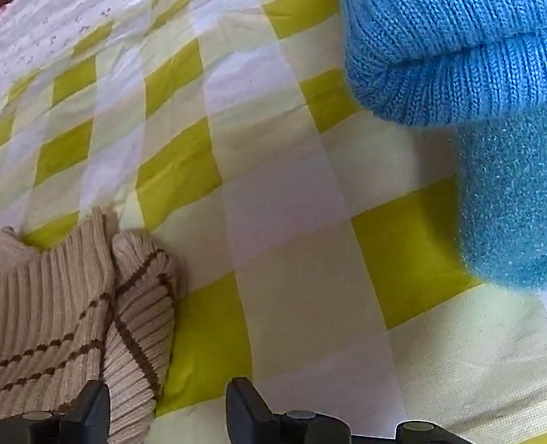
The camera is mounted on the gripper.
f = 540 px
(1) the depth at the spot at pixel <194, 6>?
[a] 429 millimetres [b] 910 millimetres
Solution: a
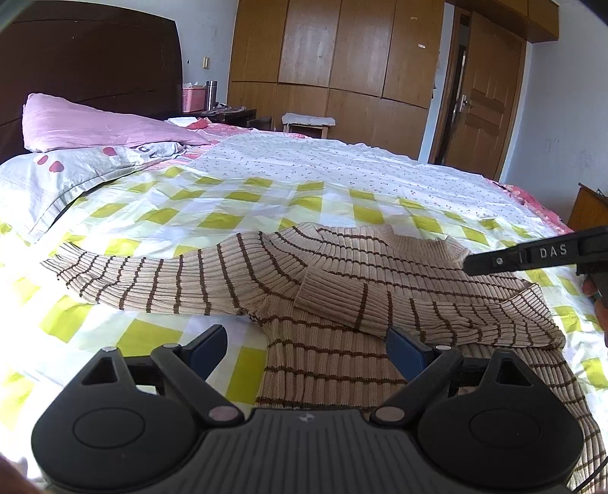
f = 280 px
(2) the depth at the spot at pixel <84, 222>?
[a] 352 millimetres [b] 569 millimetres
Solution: a
